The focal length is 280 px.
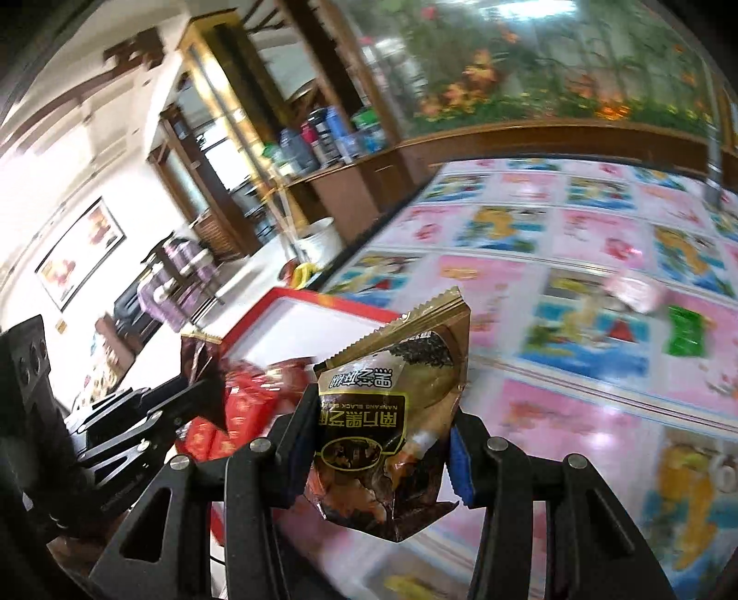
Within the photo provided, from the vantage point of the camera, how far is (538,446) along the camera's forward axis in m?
0.160

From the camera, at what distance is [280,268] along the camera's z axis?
8.799 ft

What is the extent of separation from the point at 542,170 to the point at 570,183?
8.3 centimetres

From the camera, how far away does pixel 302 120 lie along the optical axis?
170.2 centimetres

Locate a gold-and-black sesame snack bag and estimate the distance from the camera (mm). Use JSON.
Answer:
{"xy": [392, 406], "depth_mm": 94}

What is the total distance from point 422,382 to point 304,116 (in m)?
2.274

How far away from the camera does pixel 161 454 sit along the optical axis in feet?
0.350

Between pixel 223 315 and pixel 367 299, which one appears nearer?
pixel 367 299

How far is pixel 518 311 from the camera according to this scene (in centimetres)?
25.2

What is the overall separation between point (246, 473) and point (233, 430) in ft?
0.673

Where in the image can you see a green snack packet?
(687,330)

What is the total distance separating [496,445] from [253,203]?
179.87 inches

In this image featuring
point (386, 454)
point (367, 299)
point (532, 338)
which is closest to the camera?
point (386, 454)

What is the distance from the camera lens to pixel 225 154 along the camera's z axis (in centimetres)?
359.3

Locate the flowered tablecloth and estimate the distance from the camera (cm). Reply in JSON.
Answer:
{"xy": [553, 415], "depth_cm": 17.0}

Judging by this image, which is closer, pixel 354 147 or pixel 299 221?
pixel 354 147

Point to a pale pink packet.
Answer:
[636,288]

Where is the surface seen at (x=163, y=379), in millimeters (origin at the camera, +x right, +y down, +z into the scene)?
(-2078, 597, 2160)

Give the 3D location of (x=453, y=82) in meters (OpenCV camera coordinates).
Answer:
(0.354, -1.087, 0.942)

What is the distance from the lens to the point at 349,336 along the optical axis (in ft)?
0.983

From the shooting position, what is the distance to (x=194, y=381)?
0.156 m

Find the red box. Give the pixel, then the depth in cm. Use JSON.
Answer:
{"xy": [254, 316], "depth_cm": 40.5}
